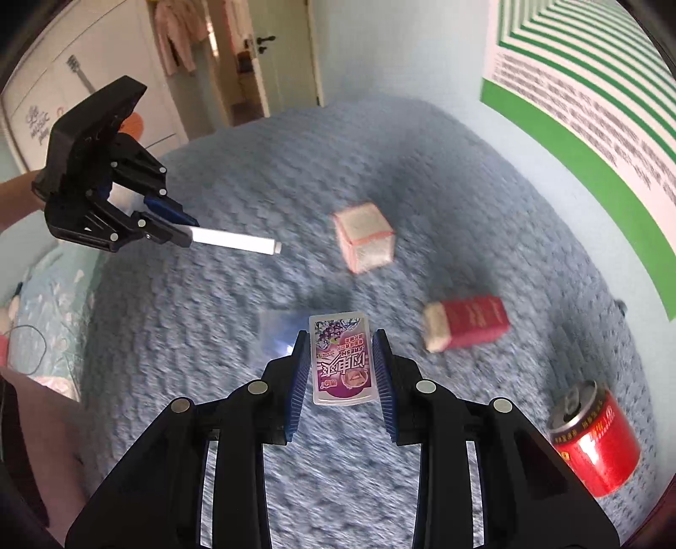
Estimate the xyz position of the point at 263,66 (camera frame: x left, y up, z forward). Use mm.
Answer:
(449, 1201, 1076)

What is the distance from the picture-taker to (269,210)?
0.983 ft

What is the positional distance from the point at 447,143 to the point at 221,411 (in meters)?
0.467

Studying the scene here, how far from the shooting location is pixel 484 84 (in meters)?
0.330

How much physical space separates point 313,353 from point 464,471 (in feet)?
0.281

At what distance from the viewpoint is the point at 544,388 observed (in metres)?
0.161

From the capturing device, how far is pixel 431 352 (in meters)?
0.194

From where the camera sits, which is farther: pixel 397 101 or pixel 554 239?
pixel 397 101

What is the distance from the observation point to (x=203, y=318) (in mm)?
223

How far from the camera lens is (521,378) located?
0.171m

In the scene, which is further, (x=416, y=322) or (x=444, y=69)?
(x=444, y=69)

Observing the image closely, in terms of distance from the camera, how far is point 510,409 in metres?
0.061

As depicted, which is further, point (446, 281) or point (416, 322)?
point (446, 281)

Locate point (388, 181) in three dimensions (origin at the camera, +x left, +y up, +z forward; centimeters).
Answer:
(-6.1, 12.2, 31.7)

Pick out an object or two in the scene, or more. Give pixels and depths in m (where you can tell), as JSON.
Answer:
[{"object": "door", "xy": [270, 50]}, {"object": "tube", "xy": [237, 241], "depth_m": 0.187}, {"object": "purple candy packet", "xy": [341, 359], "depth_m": 0.115}]

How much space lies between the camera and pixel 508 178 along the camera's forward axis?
1.052ft

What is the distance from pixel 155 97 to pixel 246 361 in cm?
182.5

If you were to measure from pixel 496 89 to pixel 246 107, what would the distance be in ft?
11.203
